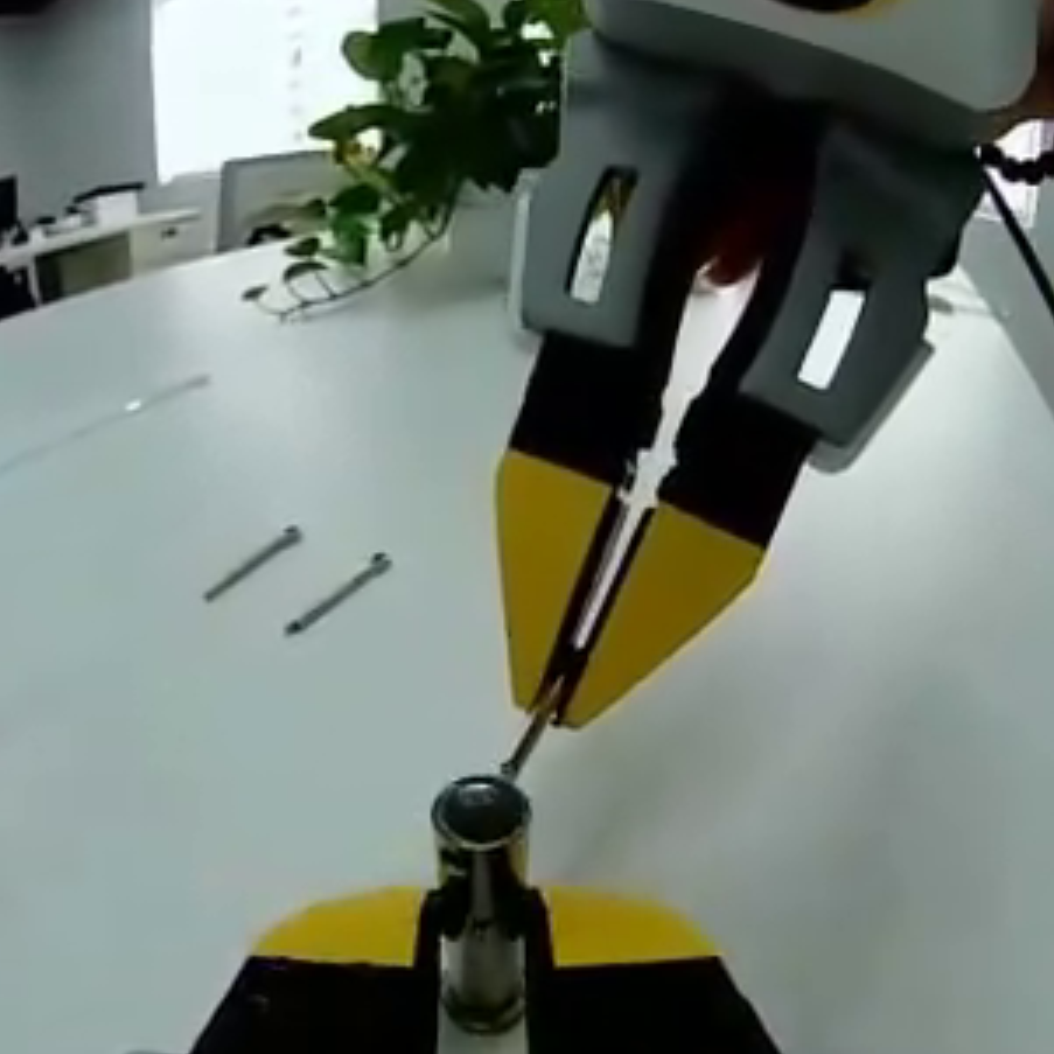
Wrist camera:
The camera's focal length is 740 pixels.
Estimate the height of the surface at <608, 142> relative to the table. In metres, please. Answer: around 0.146 m
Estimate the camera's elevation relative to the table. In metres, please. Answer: around 0.143 m
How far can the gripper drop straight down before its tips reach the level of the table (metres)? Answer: around 0.033 m
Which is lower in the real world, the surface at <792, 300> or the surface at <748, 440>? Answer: the surface at <748, 440>
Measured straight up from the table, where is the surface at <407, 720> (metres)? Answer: around 0.000 m
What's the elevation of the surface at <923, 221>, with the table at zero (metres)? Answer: around 0.139 m
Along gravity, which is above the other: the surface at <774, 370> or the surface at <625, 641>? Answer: the surface at <774, 370>
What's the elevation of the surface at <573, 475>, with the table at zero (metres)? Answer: around 0.089 m
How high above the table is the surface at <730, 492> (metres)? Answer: around 0.089 m
